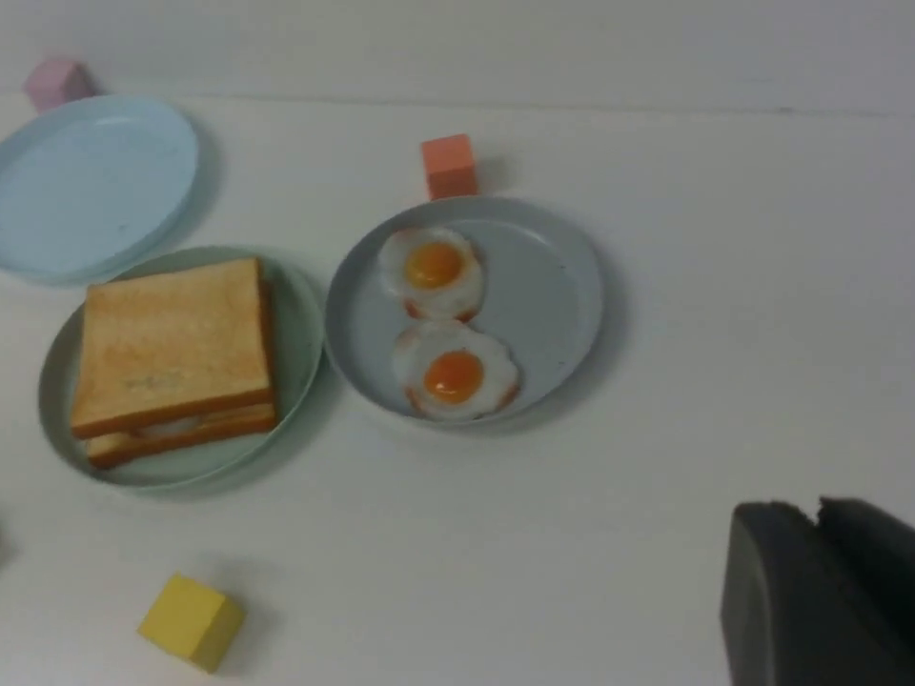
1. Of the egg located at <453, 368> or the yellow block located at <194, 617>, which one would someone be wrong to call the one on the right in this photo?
the yellow block
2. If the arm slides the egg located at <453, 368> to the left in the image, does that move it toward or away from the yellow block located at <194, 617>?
toward
